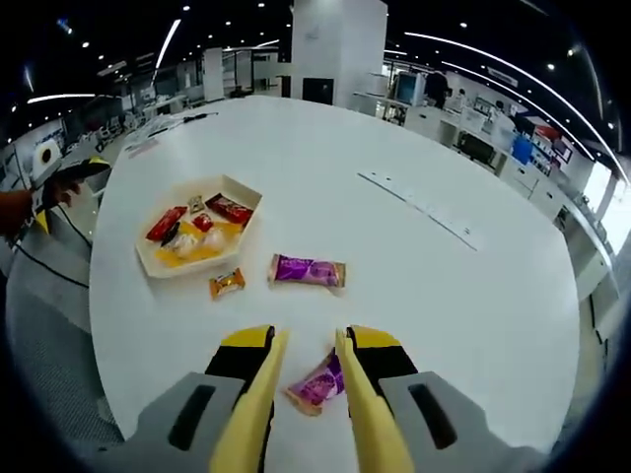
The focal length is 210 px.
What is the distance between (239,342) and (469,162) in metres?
0.942

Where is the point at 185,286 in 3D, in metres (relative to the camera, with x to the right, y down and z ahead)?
(-0.159, 0.061, 0.221)

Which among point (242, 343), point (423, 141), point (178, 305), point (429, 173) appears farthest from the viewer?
point (423, 141)

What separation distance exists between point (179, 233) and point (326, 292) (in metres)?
0.220

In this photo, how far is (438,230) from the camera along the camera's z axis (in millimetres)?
319

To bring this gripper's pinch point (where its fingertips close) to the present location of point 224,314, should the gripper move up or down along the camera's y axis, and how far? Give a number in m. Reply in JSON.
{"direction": "down", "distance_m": 0.029}

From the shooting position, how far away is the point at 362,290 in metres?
0.235

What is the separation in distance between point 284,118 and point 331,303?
2.643 ft

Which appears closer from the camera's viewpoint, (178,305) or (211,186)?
(178,305)

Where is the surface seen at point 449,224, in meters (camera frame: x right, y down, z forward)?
(0.256, -0.026, 0.332)

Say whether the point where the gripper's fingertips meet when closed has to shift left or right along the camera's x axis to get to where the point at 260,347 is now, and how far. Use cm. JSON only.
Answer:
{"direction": "left", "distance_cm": 3.4}

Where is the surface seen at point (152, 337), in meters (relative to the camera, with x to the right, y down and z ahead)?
(-0.185, 0.115, 0.167)

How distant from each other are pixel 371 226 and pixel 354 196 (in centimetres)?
8.0

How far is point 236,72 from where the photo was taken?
4.431 meters

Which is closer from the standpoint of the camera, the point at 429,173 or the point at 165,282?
the point at 165,282

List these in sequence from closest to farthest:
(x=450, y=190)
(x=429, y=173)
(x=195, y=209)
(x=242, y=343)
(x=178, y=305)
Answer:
(x=242, y=343)
(x=178, y=305)
(x=195, y=209)
(x=450, y=190)
(x=429, y=173)

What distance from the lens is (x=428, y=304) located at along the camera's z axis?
220 millimetres

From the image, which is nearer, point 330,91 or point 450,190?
point 450,190

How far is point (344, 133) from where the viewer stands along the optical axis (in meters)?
0.651

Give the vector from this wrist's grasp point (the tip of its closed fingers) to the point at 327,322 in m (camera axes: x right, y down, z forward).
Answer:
(0.004, 0.033, 0.078)

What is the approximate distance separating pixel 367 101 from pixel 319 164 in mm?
2986

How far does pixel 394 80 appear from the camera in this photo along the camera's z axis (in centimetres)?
176.3

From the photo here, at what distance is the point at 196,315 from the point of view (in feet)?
0.647

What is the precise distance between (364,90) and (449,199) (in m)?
2.585

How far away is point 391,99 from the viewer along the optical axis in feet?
6.406

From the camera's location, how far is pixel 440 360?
16.8cm

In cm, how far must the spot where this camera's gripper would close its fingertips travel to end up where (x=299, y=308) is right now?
9.4
